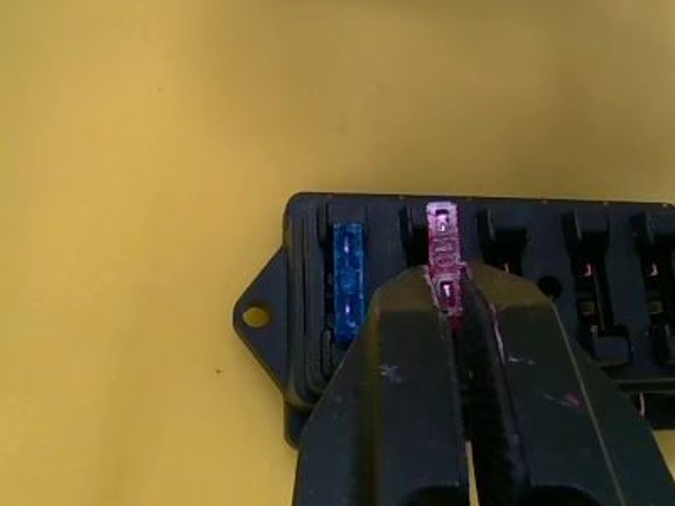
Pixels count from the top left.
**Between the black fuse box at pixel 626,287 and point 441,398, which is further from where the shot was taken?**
the black fuse box at pixel 626,287

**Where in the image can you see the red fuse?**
444,238

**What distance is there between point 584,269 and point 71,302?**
9.7 centimetres

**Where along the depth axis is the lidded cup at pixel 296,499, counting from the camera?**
lidded cup not visible

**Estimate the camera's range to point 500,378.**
6.7 centimetres

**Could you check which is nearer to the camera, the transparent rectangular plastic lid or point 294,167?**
not visible

